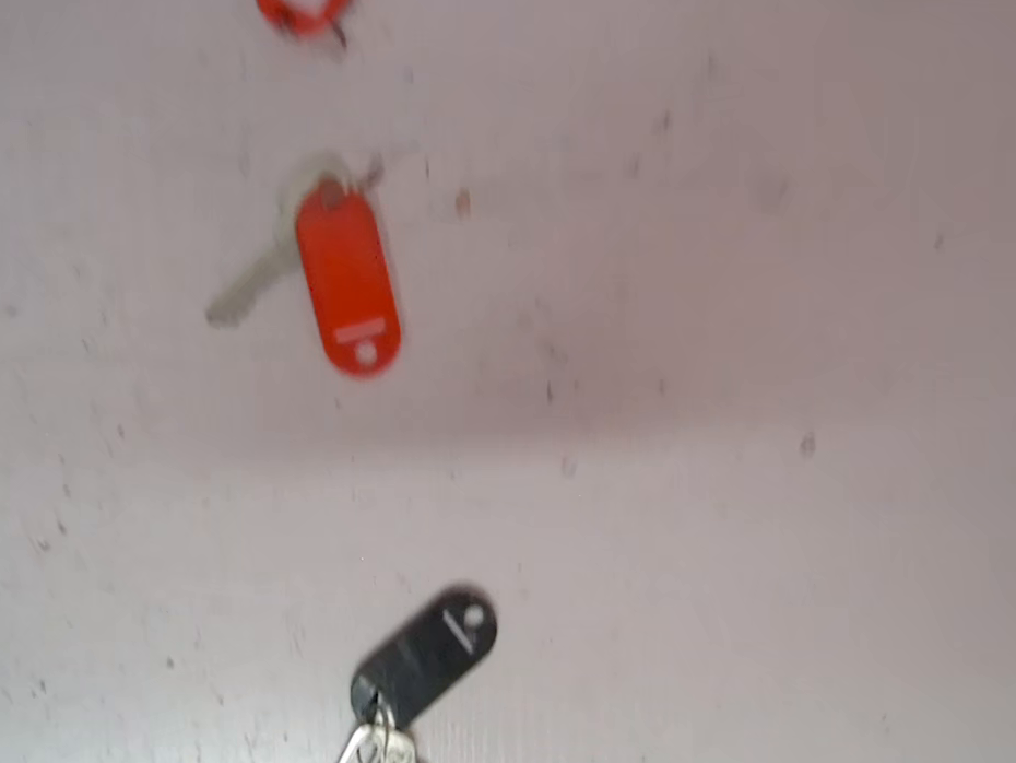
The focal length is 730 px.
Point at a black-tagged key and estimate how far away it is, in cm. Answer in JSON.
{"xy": [424, 659], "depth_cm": 21.7}
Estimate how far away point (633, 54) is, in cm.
21.4
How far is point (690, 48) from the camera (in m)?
0.22
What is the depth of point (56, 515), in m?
0.20
